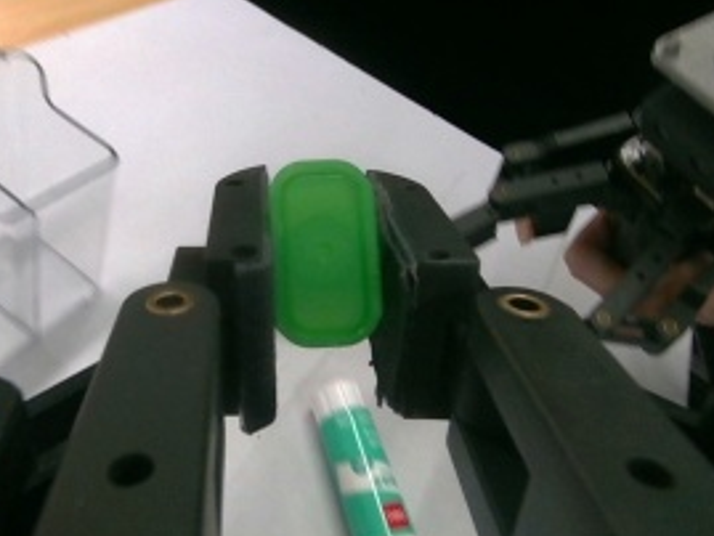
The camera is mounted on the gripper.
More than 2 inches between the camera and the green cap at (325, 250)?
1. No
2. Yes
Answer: 2. Yes
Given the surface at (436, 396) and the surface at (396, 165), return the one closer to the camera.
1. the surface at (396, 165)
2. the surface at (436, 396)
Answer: 2. the surface at (436, 396)
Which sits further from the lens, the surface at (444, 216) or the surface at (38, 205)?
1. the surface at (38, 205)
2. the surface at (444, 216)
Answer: 1. the surface at (38, 205)
